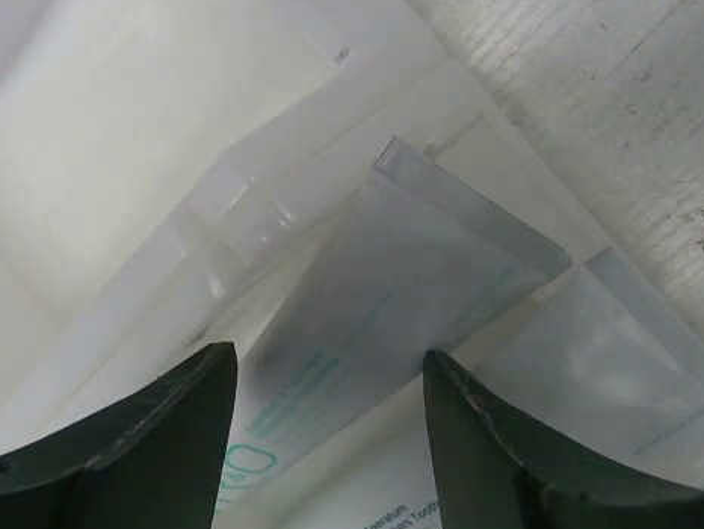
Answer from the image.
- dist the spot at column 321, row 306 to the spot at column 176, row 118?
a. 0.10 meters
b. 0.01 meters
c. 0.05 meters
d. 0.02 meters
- a
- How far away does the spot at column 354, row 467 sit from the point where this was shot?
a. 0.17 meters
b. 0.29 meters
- a
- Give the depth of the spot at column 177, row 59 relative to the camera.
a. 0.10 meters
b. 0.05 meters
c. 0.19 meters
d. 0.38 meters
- c
